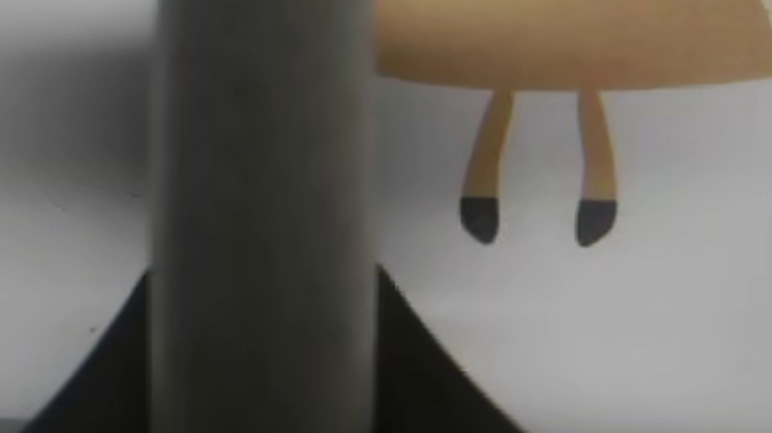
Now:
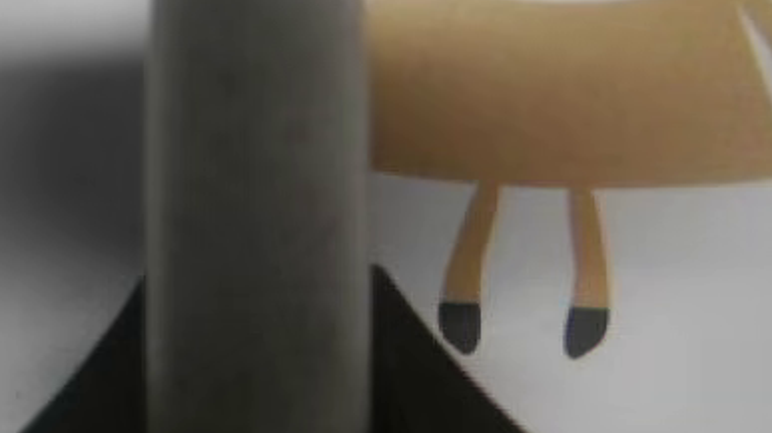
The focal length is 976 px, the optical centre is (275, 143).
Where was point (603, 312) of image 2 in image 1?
[611, 203]
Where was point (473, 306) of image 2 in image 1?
[492, 200]
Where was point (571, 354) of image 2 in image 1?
[582, 242]
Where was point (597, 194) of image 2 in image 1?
[603, 95]
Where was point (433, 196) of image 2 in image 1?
[455, 102]
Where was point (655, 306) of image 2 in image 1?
[658, 198]
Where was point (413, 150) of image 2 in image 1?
[436, 61]
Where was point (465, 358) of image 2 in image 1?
[486, 248]
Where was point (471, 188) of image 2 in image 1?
[488, 93]
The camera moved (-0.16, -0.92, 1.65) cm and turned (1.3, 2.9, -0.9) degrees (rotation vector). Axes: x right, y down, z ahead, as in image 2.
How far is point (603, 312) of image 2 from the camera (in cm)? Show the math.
Match in image 1: (611, 203)
Lens distortion: small
With the camera's turn undone = (611, 203) rotated by (-1.3, -2.9, 0.9) degrees = (556, 229)
Parallax in y = 229 - 312 = -83 px
Pixels from centre = 229 - 143 = 86 px
Depth = (focal length × move down - pixels from centre × move ahead) / parallax = (976 × (-0.92) - 86 × 1.65) / (-83) = (-897.92 - 141.9) / (-83) = -1039.82 / (-83) = 12.5 cm
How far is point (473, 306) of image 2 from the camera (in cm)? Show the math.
Match in image 1: (492, 200)
Lens distortion: small
With the camera's turn undone = (492, 200) rotated by (-1.3, -2.9, 0.9) degrees = (440, 225)
Parallax in y = 225 - 306 = -81 px
Pixels from centre = 225 - 143 = 82 px
Depth = (focal length × move down - pixels from centre × move ahead) / parallax = (976 × (-0.92) - 82 × 1.65) / (-81) = (-897.92 - 135.3) / (-81) = -1033.22 / (-81) = 12.8 cm
